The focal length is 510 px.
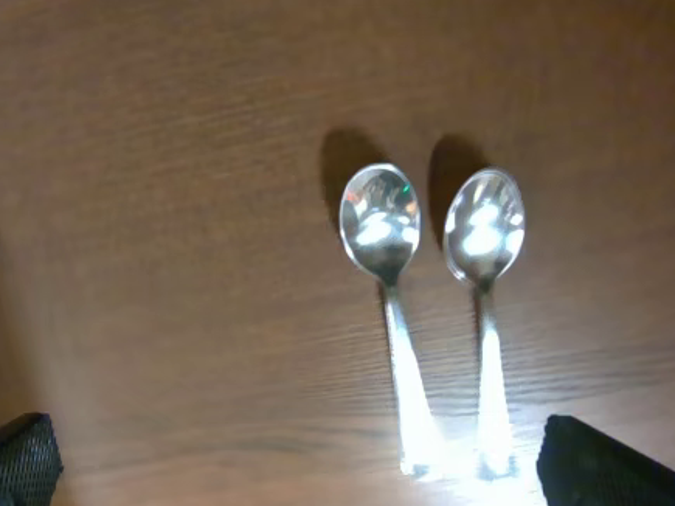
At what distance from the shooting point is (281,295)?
0.930ft

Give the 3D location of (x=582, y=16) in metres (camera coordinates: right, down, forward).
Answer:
(0.125, -0.121, 0.268)

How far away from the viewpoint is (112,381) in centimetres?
28.6

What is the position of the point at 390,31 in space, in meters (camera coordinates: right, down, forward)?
(0.027, -0.114, 0.263)

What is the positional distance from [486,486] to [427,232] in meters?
0.161

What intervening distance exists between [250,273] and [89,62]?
0.142 meters

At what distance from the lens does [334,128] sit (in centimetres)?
26.9

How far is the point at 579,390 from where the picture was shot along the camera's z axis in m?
0.304

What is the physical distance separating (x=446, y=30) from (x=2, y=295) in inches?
11.25

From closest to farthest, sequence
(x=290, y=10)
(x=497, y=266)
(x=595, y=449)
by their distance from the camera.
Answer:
(x=595, y=449), (x=290, y=10), (x=497, y=266)

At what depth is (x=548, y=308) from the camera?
29.5cm

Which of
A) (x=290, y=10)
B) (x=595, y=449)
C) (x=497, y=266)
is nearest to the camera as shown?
(x=595, y=449)

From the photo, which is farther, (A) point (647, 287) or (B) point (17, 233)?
(A) point (647, 287)

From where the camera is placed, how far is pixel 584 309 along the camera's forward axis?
296 mm

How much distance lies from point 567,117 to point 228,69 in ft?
0.591

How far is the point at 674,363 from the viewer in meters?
0.305

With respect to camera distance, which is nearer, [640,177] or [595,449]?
[595,449]

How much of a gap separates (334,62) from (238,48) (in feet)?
0.167

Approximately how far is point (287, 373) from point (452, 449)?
10.9 centimetres

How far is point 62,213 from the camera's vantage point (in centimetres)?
26.8

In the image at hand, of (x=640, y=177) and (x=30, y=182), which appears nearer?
(x=30, y=182)

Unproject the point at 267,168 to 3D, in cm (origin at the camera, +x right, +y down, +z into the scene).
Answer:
(-3.8, -4.6, 27.1)

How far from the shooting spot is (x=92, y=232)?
0.271 meters
